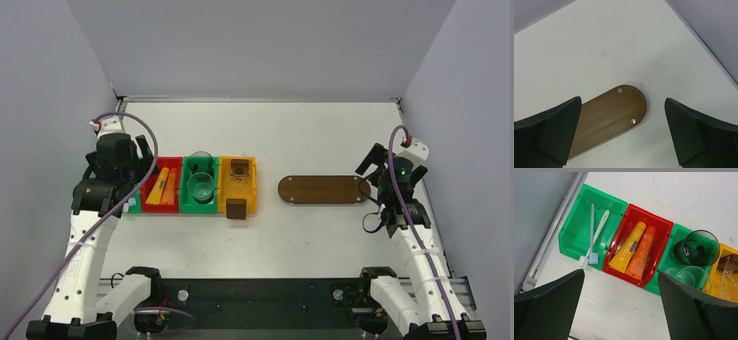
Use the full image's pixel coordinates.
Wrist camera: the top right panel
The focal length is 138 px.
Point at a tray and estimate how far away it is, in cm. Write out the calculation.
Position in the image: (608, 119)
Edge pixels: (592, 99), (611, 138)
Apparent size = √((611 - 592)² + (138 - 99)²) = 43 px
True size ≈ 9.9 cm
Depth = focal length · true size / apparent size = 138 · 9.9 / 43 = 31.8 cm
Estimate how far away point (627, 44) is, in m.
0.39
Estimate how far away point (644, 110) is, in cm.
30.3
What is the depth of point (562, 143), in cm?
10.4
